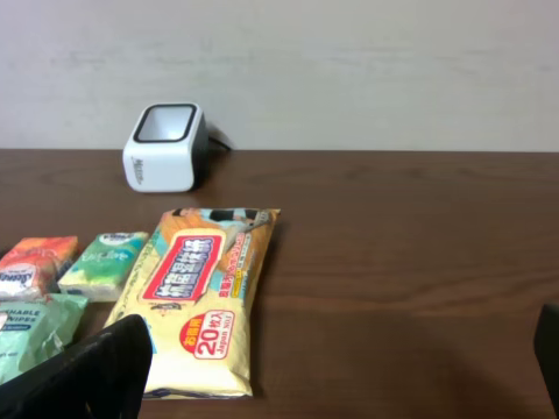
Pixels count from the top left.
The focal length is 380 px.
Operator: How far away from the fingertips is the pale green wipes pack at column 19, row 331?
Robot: 27.6 centimeters, roughly.
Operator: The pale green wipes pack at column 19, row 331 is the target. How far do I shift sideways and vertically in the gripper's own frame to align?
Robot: Go 21.8 centimeters left and 11.3 centimeters down.
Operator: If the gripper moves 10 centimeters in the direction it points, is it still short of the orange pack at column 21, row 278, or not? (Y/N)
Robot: Y
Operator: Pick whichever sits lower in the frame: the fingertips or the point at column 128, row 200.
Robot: In the frame, the fingertips appear lower than the point at column 128, row 200.
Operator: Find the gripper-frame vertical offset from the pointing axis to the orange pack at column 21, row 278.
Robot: Move 11.4 centimeters down.
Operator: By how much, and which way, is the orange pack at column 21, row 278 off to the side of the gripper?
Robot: 26.6 centimeters left, more or less.
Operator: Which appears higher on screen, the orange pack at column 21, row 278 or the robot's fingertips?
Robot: The orange pack at column 21, row 278 is higher in the picture.
